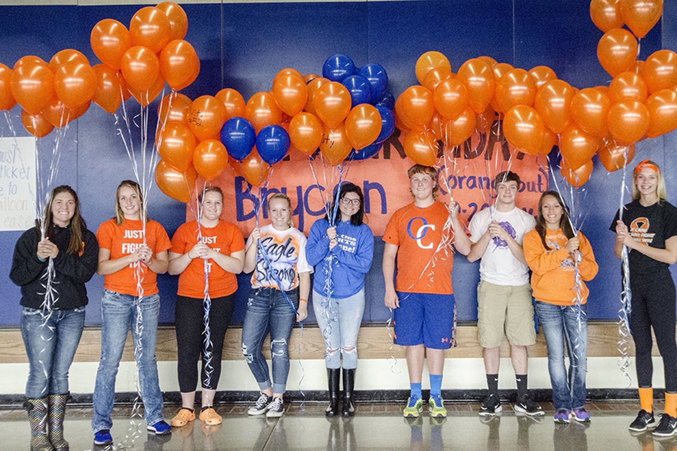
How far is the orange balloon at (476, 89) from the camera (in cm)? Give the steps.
Edge pixels: (465, 61), (486, 107)
True span: about 28.4 cm
Span in pixels = sqrt((486 - 465)^2 + (107 - 61)^2) = 51 px
Focal length: about 520 px
Distance from the camera = focal length * true span / span in pixels = 520 * 28.4 / 51 = 289.6 cm
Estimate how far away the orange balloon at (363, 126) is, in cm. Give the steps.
Edge pixels: (363, 103), (363, 148)
True span: about 24.6 cm
Span in pixels = 148 - 103 = 45 px
Distance from the camera = focal length * true span / span in pixels = 520 * 24.6 / 45 = 284.3 cm
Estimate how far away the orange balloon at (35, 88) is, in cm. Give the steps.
Edge pixels: (32, 56), (32, 113)
True span: about 29.0 cm
Span in pixels = 113 - 56 = 57 px
Distance from the camera = focal length * true span / span in pixels = 520 * 29.0 / 57 = 264.6 cm
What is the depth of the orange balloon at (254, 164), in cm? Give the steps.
Edge pixels: (242, 160), (263, 181)
True span: about 18.2 cm
Span in pixels = sqrt((263 - 242)^2 + (181 - 160)^2) = 30 px
Distance from the camera = focal length * true span / span in pixels = 520 * 18.2 / 30 = 315.5 cm
